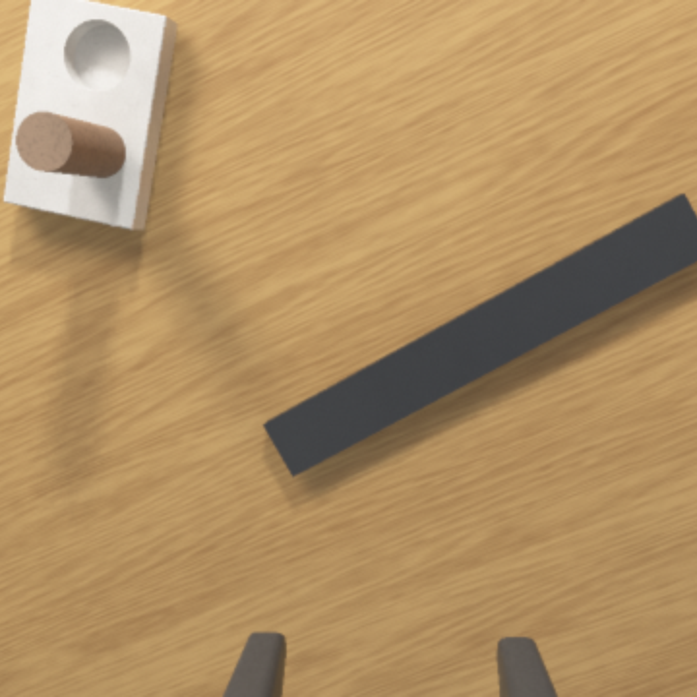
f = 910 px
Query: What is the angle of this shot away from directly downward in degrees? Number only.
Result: 11
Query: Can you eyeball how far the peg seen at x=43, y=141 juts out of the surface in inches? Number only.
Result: 1.9
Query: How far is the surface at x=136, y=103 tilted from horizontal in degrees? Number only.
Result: 0
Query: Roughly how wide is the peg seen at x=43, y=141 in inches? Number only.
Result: 0.8
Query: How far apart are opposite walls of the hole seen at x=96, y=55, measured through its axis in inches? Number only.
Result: 1.0
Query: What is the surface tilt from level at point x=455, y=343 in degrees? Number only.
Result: 0
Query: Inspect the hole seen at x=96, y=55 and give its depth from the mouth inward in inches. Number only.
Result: 0.4
